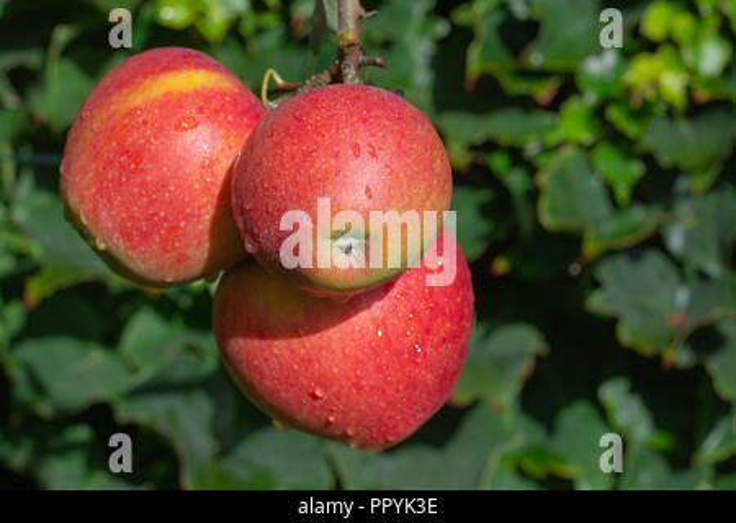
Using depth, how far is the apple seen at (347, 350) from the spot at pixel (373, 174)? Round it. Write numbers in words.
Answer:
six centimetres
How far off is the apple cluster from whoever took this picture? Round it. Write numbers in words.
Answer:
forty centimetres
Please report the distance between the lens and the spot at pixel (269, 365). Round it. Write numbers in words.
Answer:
forty-one centimetres
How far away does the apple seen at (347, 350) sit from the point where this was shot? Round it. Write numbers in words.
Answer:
forty centimetres
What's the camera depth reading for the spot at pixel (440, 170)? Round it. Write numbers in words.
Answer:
thirty-eight centimetres
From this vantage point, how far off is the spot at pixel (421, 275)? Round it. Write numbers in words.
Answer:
forty-one centimetres
